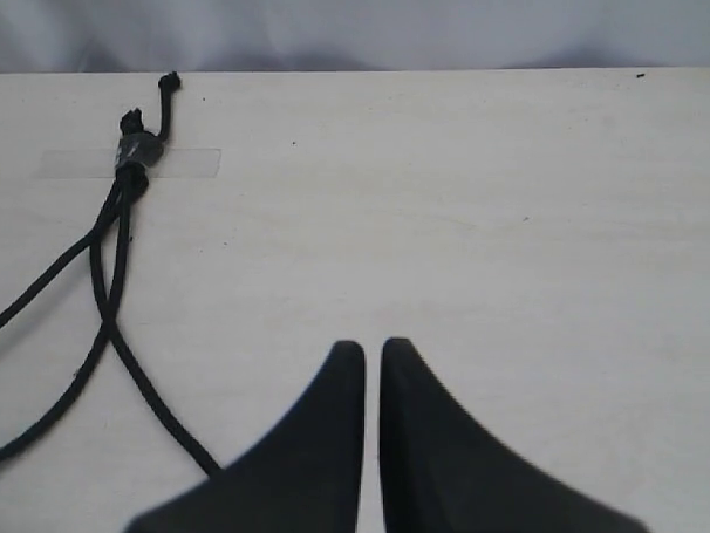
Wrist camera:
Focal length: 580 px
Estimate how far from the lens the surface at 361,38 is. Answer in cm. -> about 47.3 centimeters
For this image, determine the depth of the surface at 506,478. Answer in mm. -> about 68 millimeters
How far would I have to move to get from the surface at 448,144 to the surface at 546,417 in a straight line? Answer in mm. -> about 215 millimeters
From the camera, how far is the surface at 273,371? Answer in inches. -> about 12.9 inches
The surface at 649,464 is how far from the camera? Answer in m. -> about 0.284 meters
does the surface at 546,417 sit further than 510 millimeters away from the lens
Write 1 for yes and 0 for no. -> 0
